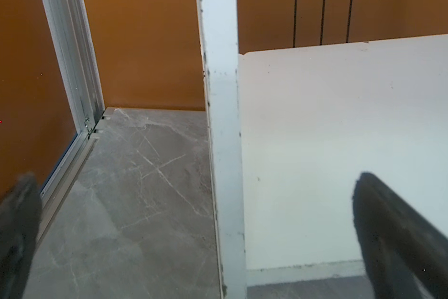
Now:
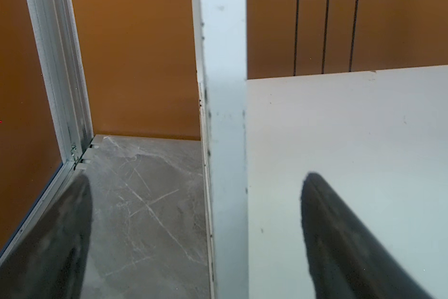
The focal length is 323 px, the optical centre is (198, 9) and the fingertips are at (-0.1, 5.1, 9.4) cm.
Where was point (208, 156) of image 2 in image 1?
[210, 127]
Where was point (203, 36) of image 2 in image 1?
[202, 10]
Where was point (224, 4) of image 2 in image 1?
out of view
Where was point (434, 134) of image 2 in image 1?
[417, 97]
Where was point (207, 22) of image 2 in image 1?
out of view
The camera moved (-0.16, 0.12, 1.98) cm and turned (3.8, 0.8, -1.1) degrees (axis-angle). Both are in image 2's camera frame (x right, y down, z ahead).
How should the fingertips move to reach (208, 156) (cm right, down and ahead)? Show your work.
Same point in image 1: (210, 127)
Lens distortion: small
With the camera's turn undone = (210, 127) rotated by (-3.8, -0.8, 1.1) degrees = (203, 152)
Parallax in x = 203 - 208 = -5 px, too small to triangulate
Depth ~ 8.9 cm
Right of the camera ~ 0.3 cm
Down from the camera ~ 3.8 cm
Offset = (right, down, depth) - fingertips = (0.3, 3.8, 8.9) - (-0.1, 5.1, 9.4) = (0.4, -1.3, -0.5) cm
Would the fingertips close on that exact spot? maybe
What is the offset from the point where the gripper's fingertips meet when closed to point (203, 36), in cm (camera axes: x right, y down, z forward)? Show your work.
Same point in image 1: (202, 10)
Lens distortion: small
With the camera's turn undone = (202, 10) rotated by (-3.8, -0.8, 1.1) degrees = (197, 31)
Parallax in x = 197 - 203 = -6 px, too small to triangulate
Depth ~ 8.0 cm
Right of the camera = (x - centre x) * depth / focal length = (203 - 198) * 8.0 / 323 = 0.1 cm
Down from the camera = (y - centre y) * depth / focal length = (36 - 9) * 8.0 / 323 = 0.7 cm
Offset = (right, down, depth) - fingertips = (0.1, 0.7, 8.0) - (-0.1, 5.1, 9.4) = (0.2, -4.4, -1.4) cm
Would the fingertips close on that exact spot? no
